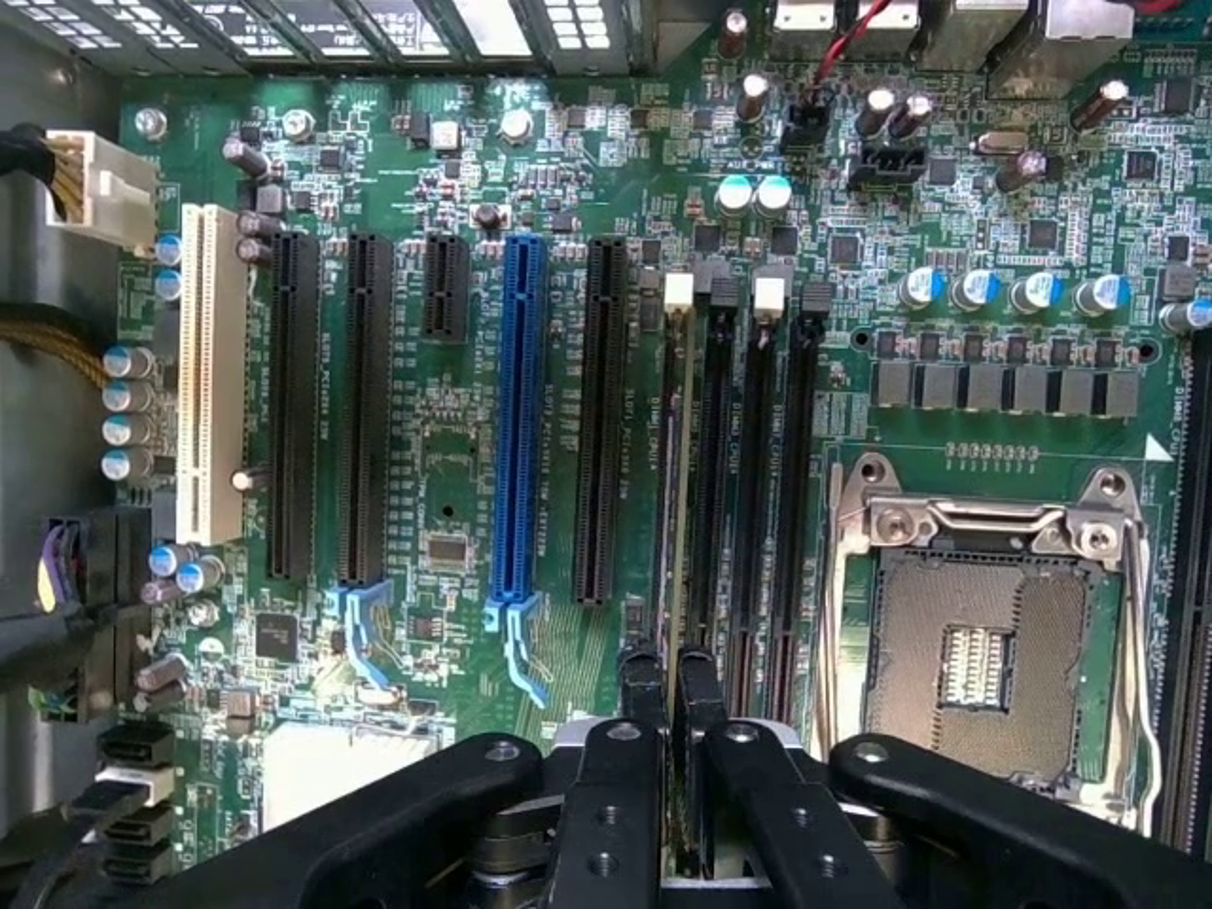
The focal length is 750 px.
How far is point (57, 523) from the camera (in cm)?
18.3
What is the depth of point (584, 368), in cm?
18.5
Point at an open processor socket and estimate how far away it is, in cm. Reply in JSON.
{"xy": [978, 633], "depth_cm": 18.1}
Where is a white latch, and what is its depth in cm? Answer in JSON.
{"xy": [680, 290], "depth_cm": 16.9}
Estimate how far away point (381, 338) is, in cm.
19.2
